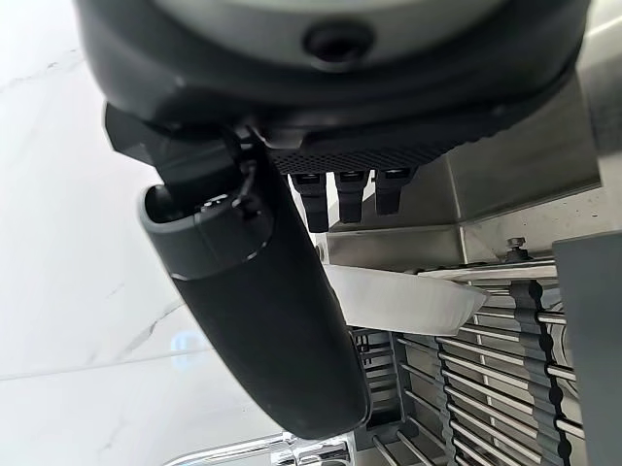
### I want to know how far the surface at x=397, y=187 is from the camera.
0.136m.

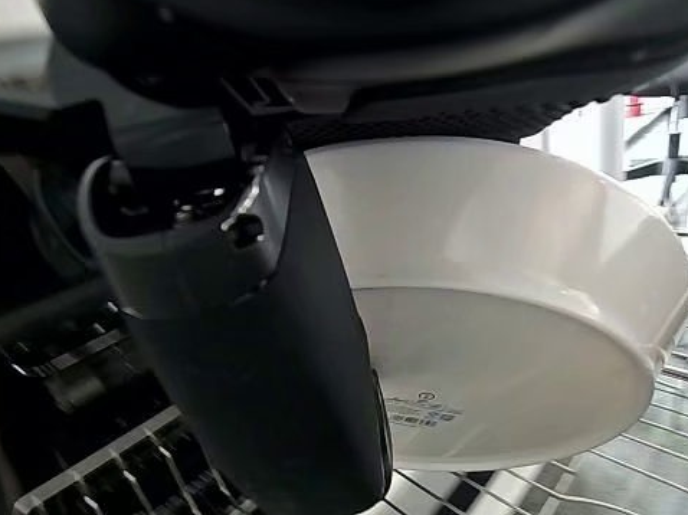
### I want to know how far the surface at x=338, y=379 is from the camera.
0.068m.

